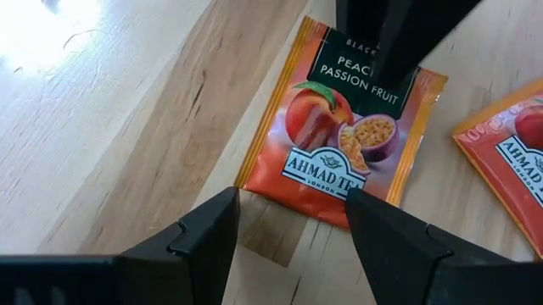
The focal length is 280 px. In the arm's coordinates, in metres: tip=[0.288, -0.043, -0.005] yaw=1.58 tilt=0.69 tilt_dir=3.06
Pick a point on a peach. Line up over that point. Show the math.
Peach: at (344, 127)
Going straight down, the gripper lands at: (298, 203)
Error right in the image ≈ 0.017 m
Error up in the image ≈ 0.028 m
Image right, in the arm's axes = (cos(yaw), sin(yaw)) = (cos(1.58), sin(1.58)) = (-0.009, 1.000)
Image up, in the arm's axes = (-sin(yaw), cos(yaw)) = (-1.000, -0.009)
Move = error right · image right + error up · image up = 0.017 · (-0.009, 1.000) + 0.028 · (-1.000, -0.009) = (-0.028, 0.017) m
Target = tip + move = (0.288, -0.043) + (-0.028, 0.017) = (0.260, -0.026) m
Distance to move = √((-0.028)² + 0.017²) = 0.033 m
Lined up before the move (within 0.02 m)? 0.033 ≥ 0.02, so no
